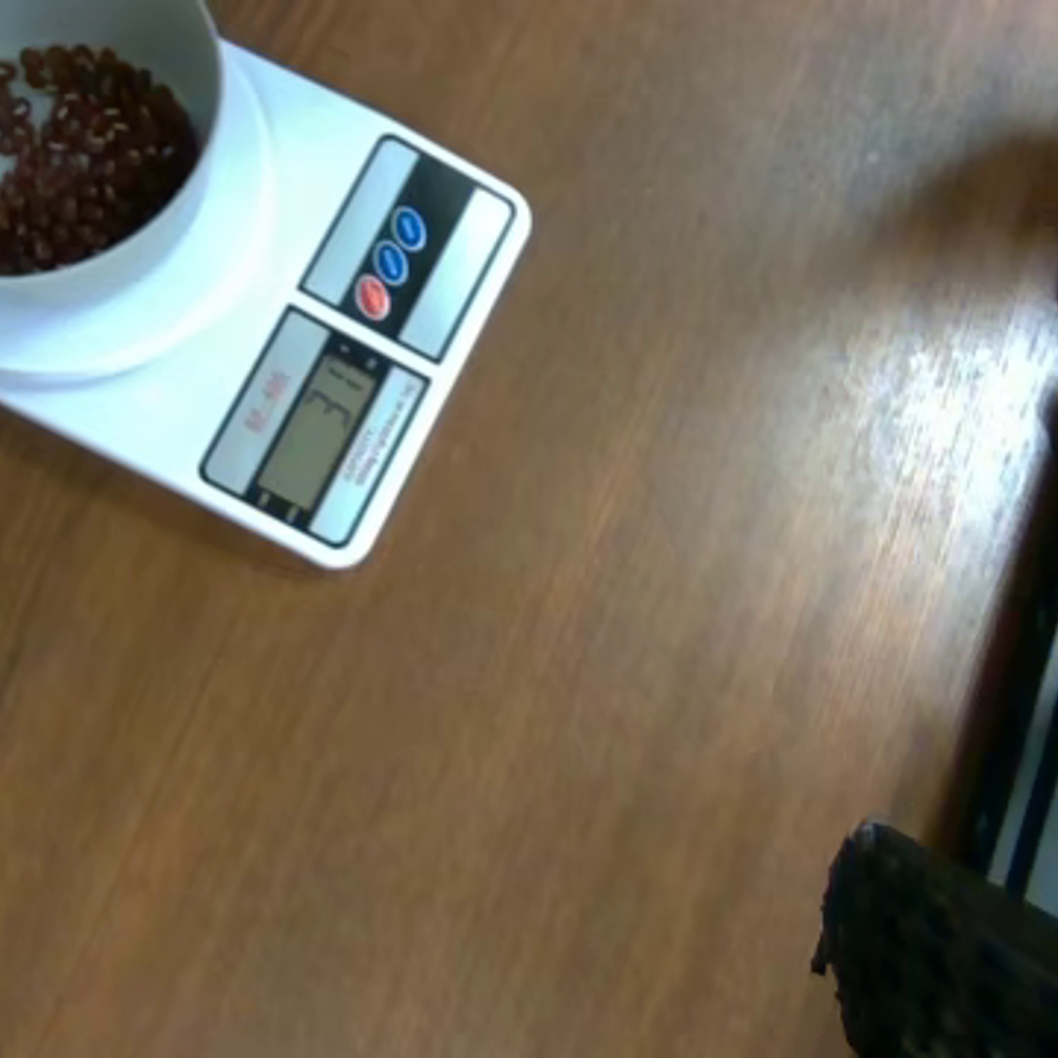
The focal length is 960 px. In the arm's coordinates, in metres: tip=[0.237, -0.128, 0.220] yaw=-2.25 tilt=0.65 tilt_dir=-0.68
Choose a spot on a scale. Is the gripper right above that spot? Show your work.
Scale: pixel (263, 380)
Where the gripper would land: (390, 760)
Gap right in the image ≈ -0.045 m
Gap up in the image ≈ 0.126 m
Image right, in the arm's axes = (cos(yaw), sin(yaw)) = (cos(-2.25), sin(-2.25)) = (-0.628, -0.778)
Image up, in the arm's axes = (-sin(yaw), cos(yaw)) = (0.778, -0.628)
Move = gap right × image right + gap up × image up = -0.045 × (-0.628, -0.778) + 0.126 × (0.778, -0.628) = (0.126, -0.044) m
Goal = tip + move = (0.237, -0.128) + (0.126, -0.044) = (0.363, -0.172) m
Distance to move = √(0.126² + (-0.044)²) = 0.133 m
Lined up (within 0.02 m)? 0.133 ≥ 0.02, so no
